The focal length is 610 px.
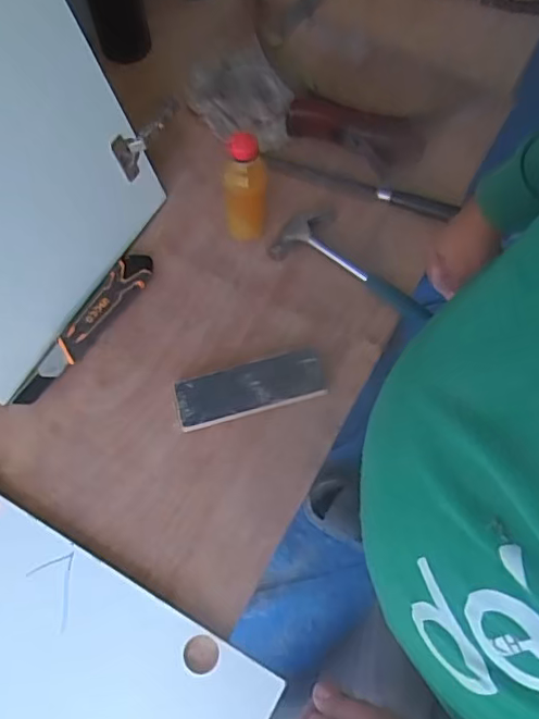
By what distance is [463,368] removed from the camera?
0.980ft

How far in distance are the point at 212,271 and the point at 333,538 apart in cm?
72.5

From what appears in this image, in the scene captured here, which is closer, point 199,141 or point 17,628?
point 17,628

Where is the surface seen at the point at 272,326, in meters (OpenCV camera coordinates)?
(0.003, -0.042, 0.773)

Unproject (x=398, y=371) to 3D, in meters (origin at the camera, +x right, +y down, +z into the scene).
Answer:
(0.079, 0.007, 0.376)

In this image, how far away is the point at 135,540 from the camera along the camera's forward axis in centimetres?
68.7

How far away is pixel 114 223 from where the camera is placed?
80.3 centimetres

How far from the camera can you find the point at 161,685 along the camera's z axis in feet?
2.06

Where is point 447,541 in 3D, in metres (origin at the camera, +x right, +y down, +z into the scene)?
(0.083, 0.085, 0.289)

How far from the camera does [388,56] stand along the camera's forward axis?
954mm

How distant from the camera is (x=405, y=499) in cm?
32.0

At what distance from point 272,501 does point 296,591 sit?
64.3 cm

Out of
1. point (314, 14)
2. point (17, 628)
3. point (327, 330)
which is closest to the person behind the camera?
point (17, 628)

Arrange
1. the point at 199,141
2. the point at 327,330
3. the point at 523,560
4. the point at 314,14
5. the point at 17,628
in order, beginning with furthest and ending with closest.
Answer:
the point at 314,14 > the point at 199,141 > the point at 327,330 > the point at 17,628 > the point at 523,560

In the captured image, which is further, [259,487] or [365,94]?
[365,94]

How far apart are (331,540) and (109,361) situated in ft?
2.41

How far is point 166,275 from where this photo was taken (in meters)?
0.80

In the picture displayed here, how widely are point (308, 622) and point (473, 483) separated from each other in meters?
1.07

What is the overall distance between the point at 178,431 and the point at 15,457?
0.632 feet

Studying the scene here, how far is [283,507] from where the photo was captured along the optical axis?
70.5 cm

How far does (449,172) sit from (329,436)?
1.456 ft

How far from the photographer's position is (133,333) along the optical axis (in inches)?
30.43

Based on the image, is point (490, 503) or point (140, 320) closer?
point (490, 503)
